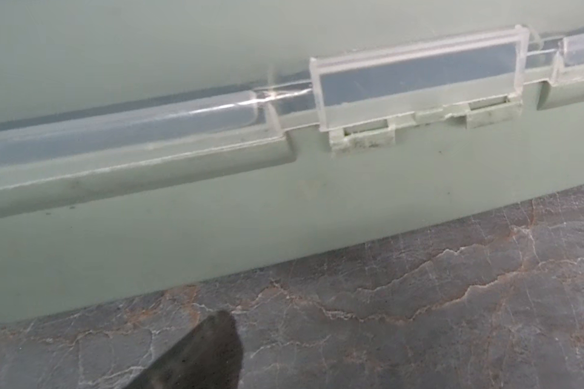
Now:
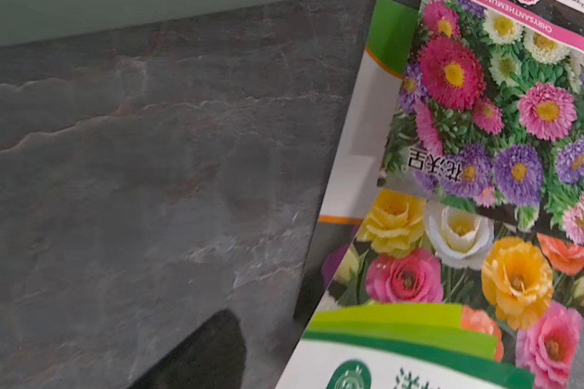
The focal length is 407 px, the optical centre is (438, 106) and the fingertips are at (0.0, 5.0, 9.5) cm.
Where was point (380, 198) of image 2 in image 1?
out of view
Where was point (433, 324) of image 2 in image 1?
out of view
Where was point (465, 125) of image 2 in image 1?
out of view
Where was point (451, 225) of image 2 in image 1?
out of view
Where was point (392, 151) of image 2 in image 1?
out of view
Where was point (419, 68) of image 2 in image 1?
out of view
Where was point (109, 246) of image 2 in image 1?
[547, 387]
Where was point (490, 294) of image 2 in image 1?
out of view
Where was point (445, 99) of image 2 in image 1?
out of view
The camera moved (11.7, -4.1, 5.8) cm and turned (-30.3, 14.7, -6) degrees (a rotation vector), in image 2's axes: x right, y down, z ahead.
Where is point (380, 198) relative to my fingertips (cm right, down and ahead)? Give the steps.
Match in image 1: out of view, so can't triangulate
Depth ≈ 18.4 cm
Right of the camera ≈ -2.6 cm
Down from the camera ≈ 3.9 cm
From the fingertips = (right, down, depth) − fingertips = (-2.6, 3.9, 18.4) − (0.0, 5.0, 9.5) = (-2.6, -1.1, 8.9) cm
Is that point where the fingertips would close? no
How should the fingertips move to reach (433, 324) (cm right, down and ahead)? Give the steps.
Match in image 1: out of view, so can't triangulate
Depth ≈ 17.8 cm
Right of the camera ≈ -0.2 cm
Down from the camera ≈ 9.0 cm
From the fingertips = (right, down, depth) − fingertips = (-0.2, 9.0, 17.8) − (0.0, 5.0, 9.5) = (-0.2, 4.0, 8.3) cm
Is that point where the fingertips would close? no
